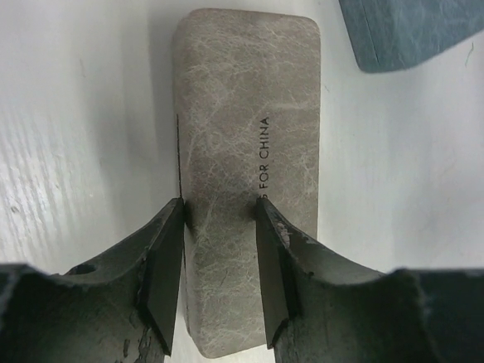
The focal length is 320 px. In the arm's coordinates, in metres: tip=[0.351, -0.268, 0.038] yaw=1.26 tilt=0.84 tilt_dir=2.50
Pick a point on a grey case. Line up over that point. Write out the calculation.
Grey case: pixel (407, 12)
Where the gripper would land: (218, 205)
Gap right in the picture ≈ 0.099 m
Gap up in the picture ≈ 0.094 m
Picture right, in the arm's axes = (cos(yaw), sin(yaw)) = (cos(1.26), sin(1.26)) = (0.306, 0.952)
Picture up, in the arm's axes = (-sin(yaw), cos(yaw)) = (-0.952, 0.306)
Move = gap right × picture right + gap up × picture up = 0.099 × (0.306, 0.952) + 0.094 × (-0.952, 0.306) = (-0.059, 0.123) m
Goal = tip + move = (0.351, -0.268) + (-0.059, 0.123) = (0.292, -0.145) m
Length of the move = √((-0.059)² + 0.123²) = 0.136 m
Lined up before the move (within 0.02 m)? 0.136 ≥ 0.02, so no
